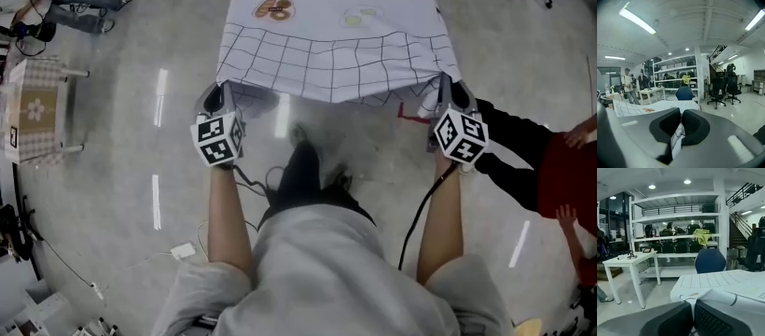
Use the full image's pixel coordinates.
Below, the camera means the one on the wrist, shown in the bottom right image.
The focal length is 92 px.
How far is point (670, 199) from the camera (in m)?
1.77
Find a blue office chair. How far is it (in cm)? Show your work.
Position in the image: (710, 261)
Edge pixels: (695, 261), (725, 258)
Size in pixels = √((725 − 695)² + (261 − 258)²) = 30 px
Physical size ≈ 40.4 cm
Distance from the camera = focal length × physical size / size in pixels = 92 × 40.4 / 30 = 123.9 cm
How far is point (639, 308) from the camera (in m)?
1.18
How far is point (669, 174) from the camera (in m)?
1.91
